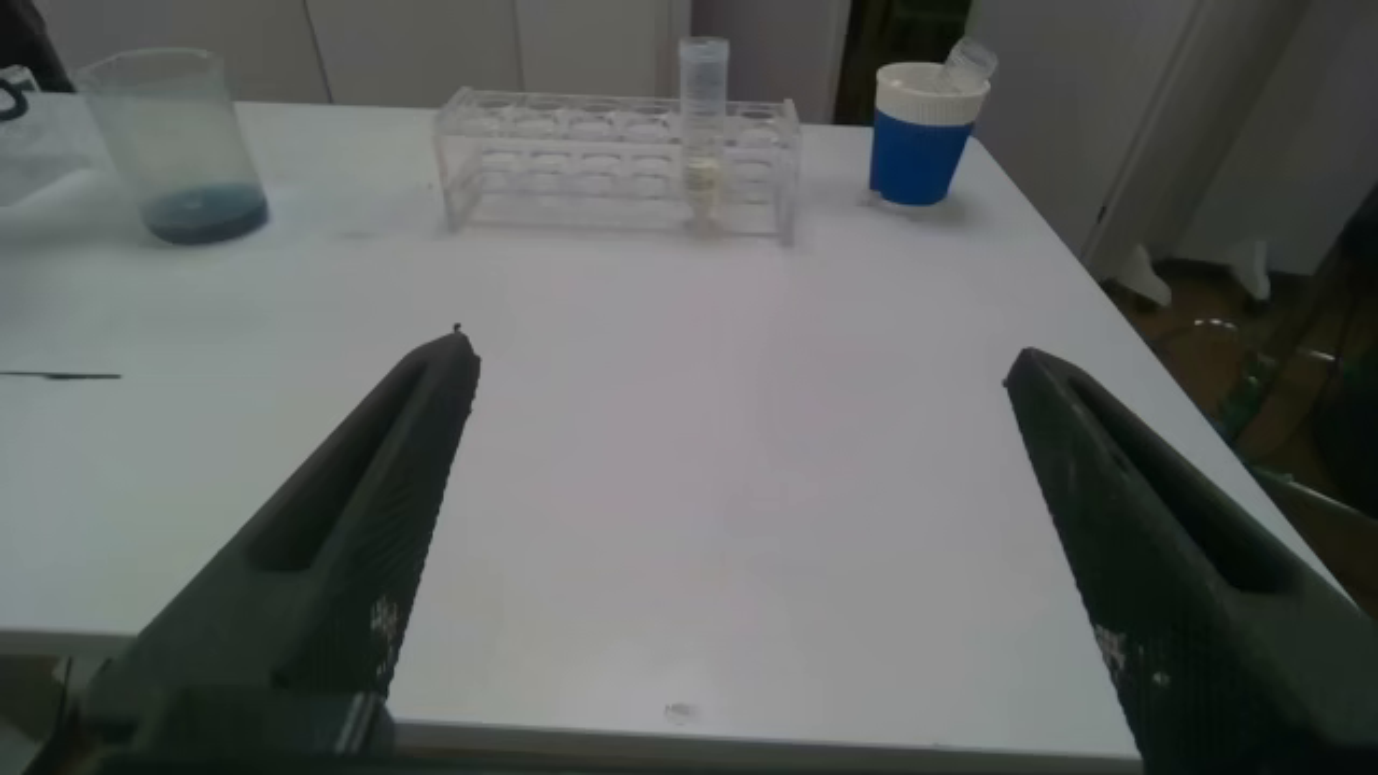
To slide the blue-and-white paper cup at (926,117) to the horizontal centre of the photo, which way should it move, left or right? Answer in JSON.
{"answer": "left"}
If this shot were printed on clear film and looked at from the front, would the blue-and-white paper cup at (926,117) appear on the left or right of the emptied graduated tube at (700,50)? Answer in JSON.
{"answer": "right"}
